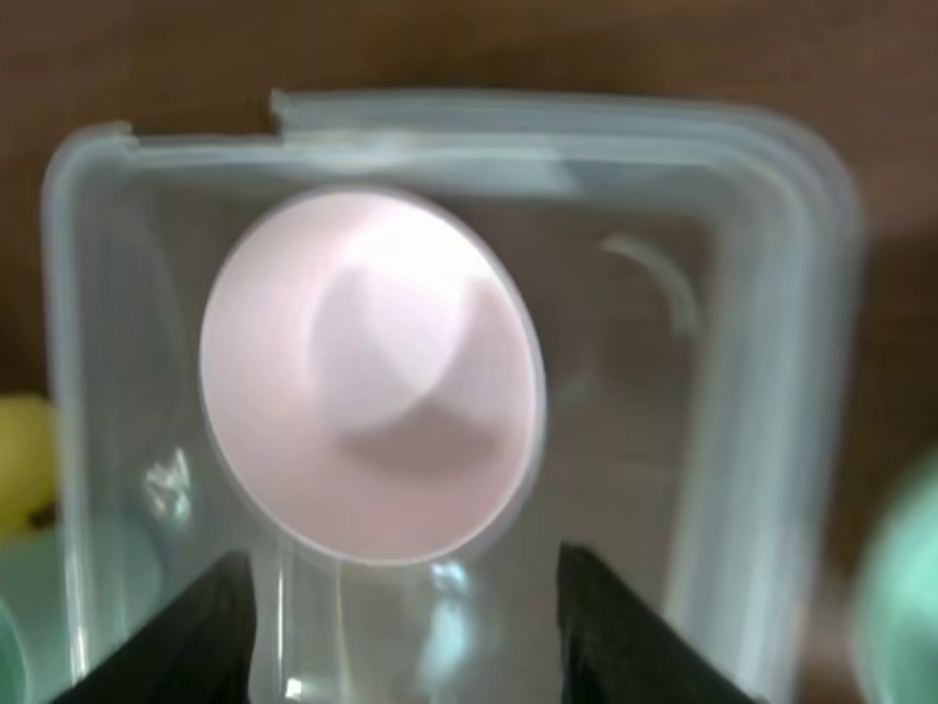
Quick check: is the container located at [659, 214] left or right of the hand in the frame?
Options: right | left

right

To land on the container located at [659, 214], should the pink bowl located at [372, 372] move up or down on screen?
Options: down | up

up

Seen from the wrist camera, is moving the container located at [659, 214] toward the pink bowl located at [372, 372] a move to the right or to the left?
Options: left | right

left

